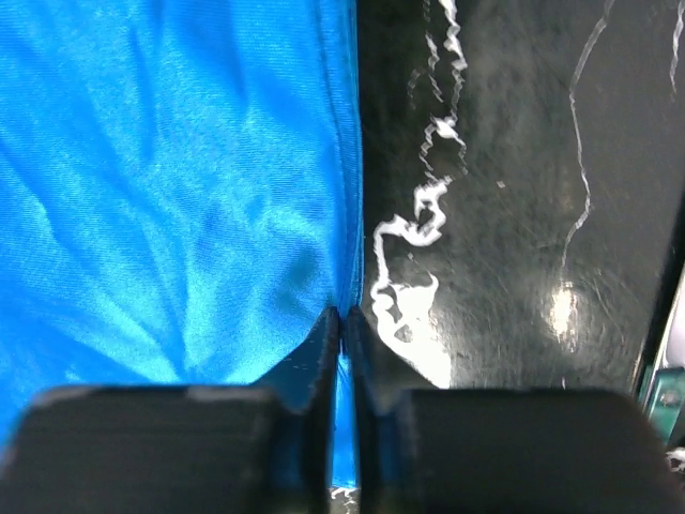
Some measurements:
[request] From the camera, how far is the spot at (533,220) (cm)?
[reply] The depth of the spot at (533,220) is 12.8 cm.
[request] The spot at (533,220) is how far from the spot at (647,242) (cm)?
[reply] The spot at (647,242) and the spot at (533,220) sit about 3.8 cm from each other.
[request] Which one is more in the foreground, the spot at (353,200) or the spot at (394,314)?
[reply] Between the spot at (353,200) and the spot at (394,314), the one that comes first in depth is the spot at (353,200).
[request] If you measured straight from the spot at (476,155) to the spot at (353,200) with a ruler, what would you get (cm)?
[reply] Going straight from the spot at (476,155) to the spot at (353,200) covers 3.7 cm.
[request] Where along the depth axis is the spot at (290,364), counting from the camera (cm)?
[reply] In this image, the depth of the spot at (290,364) is roughly 9.3 cm.
[request] Has the spot at (476,155) got more than 5.5 cm of space between it and the camera? Yes or no?
[reply] yes
[request] is the camera less than 2 cm away from the spot at (626,442)
Yes or no?
[reply] no
